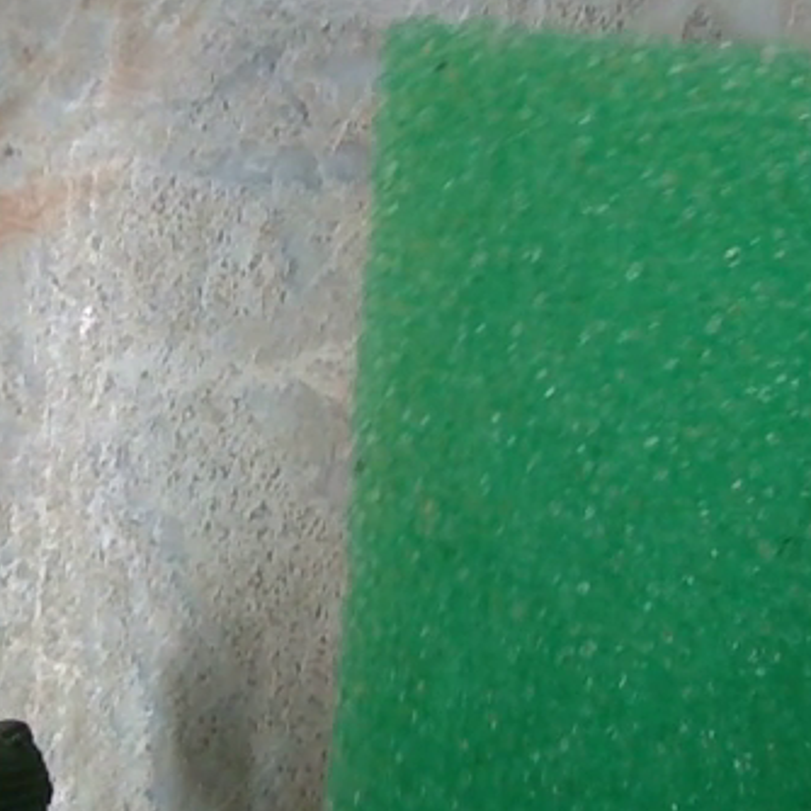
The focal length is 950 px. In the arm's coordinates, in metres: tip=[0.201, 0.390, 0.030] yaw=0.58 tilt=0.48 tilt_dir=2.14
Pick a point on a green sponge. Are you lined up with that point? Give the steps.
Green sponge: at (664, 545)
Spot straight below the gripper: (496, 710)
Gap right in the picture ≈ 0.020 m
Gap up in the picture ≈ 0.020 m
Picture right, in the arm's axes = (cos(yaw), sin(yaw)) = (cos(0.58), sin(0.58)) = (0.836, 0.548)
Picture up, in the arm's axes = (-sin(yaw), cos(yaw)) = (-0.548, 0.836)
Move = gap right × picture right + gap up × picture up = 0.020 × (0.836, 0.548) + 0.020 × (-0.548, 0.836) = (0.006, 0.028) m
Target = tip + move = (0.201, 0.390) + (0.006, 0.028) = (0.207, 0.418) m
Length of the move = √(0.006² + 0.028²) = 0.029 m
Lined up (within 0.02 m)? 0.029 ≥ 0.02, so no
